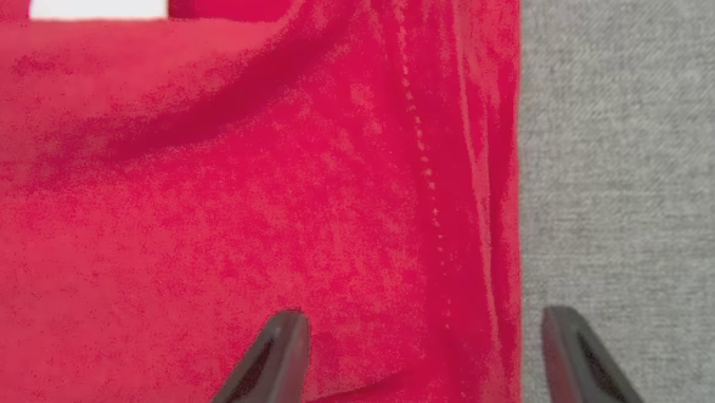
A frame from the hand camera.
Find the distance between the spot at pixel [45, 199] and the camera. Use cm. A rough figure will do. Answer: It's about 14 cm away.
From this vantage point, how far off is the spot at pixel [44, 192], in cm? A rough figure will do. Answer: Close to 14 cm.
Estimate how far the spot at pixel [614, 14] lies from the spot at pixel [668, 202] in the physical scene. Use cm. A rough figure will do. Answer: Roughly 4 cm in a straight line.
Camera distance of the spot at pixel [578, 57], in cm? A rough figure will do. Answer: Approximately 13 cm.
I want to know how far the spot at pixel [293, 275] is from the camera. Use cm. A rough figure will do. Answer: The camera is 13 cm from the spot at pixel [293, 275].
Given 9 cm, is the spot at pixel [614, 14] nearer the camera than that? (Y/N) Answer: N
